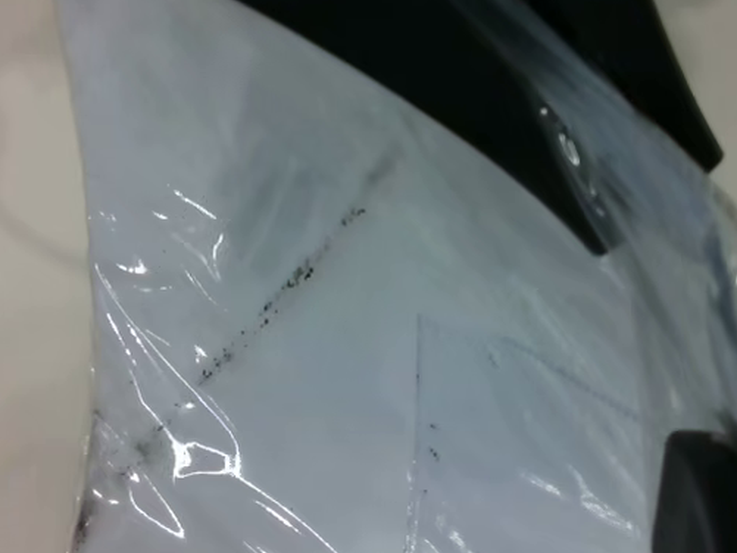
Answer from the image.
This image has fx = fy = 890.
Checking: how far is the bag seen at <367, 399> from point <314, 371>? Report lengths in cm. 1.9 cm
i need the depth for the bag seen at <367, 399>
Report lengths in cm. 26.5 cm
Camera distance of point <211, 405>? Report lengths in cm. 27.9 cm
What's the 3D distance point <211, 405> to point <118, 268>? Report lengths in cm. 5.6 cm
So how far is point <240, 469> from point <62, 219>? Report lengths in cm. 10.3 cm
